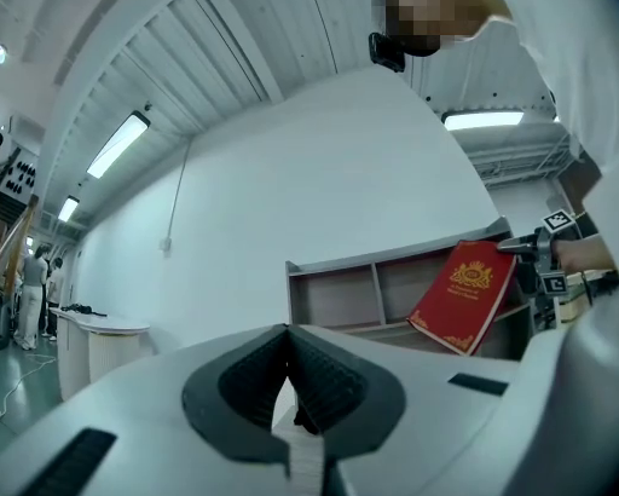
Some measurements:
From the camera, how far is the spot at pixel (151, 172) (m)? Answer: about 1.68 meters
From this vantage point, how far off is the spot at pixel (225, 249) (m)? Answer: about 0.99 meters
What's the camera depth reading for the spot at pixel (270, 271) (m)? Answer: about 0.87 meters
between the spot at pixel (392, 286) and the spot at pixel (138, 313) which is further from camera Answer: the spot at pixel (138, 313)
